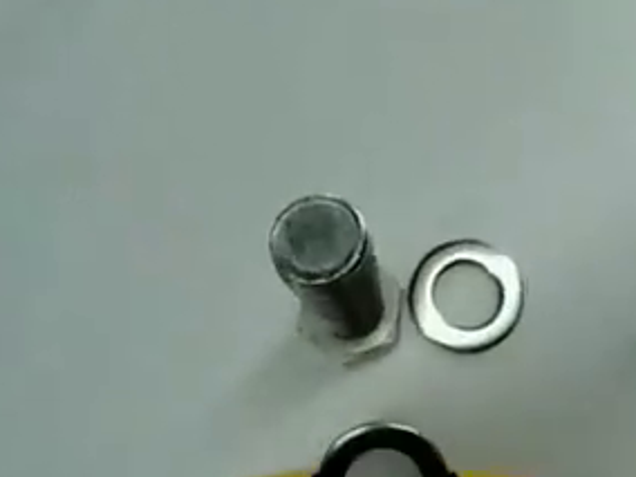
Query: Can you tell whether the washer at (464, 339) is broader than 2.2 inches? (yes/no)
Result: no
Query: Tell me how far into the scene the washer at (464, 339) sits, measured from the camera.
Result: ~0.145 meters
